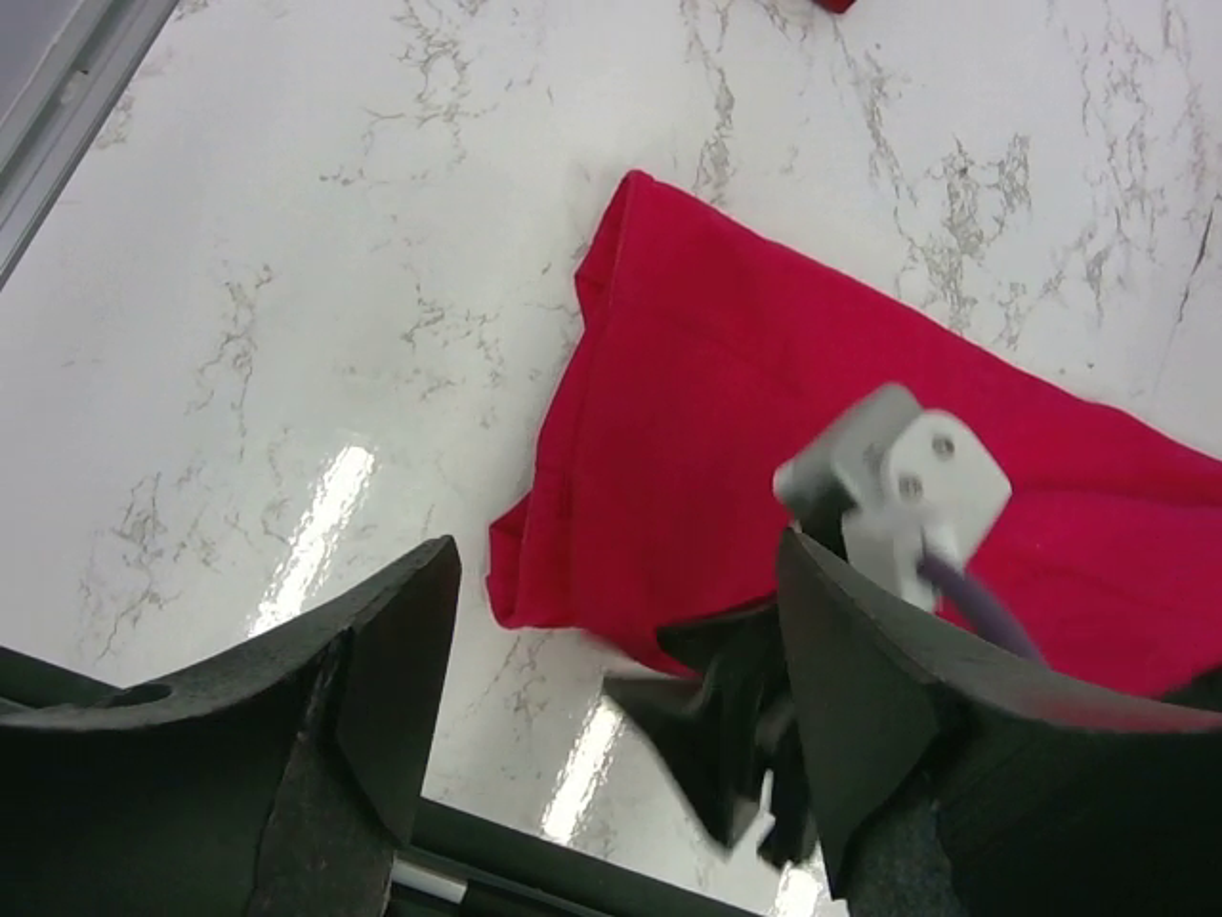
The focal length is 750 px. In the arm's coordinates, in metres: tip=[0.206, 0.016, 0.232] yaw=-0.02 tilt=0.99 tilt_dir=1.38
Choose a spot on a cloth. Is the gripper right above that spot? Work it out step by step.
Cloth: pixel (728, 344)
Spot straight below the gripper: (504, 541)
Gap right in the picture ≈ 0.113 m
Gap up in the picture ≈ 0.100 m
Picture right, in the arm's axes = (cos(yaw), sin(yaw)) = (cos(-0.02), sin(-0.02)) = (1.000, -0.020)
Picture up, in the arm's axes = (-sin(yaw), cos(yaw)) = (0.020, 1.000)
Move = gap right × picture right + gap up × picture up = 0.113 × (1.000, -0.020) + 0.100 × (0.020, 1.000) = (0.115, 0.098) m
Target = tip + move = (0.206, 0.016) + (0.115, 0.098) = (0.321, 0.114) m
Distance to move = √(0.115² + 0.098²) = 0.151 m
Lined up (within 0.02 m)? 0.151 ≥ 0.02, so no
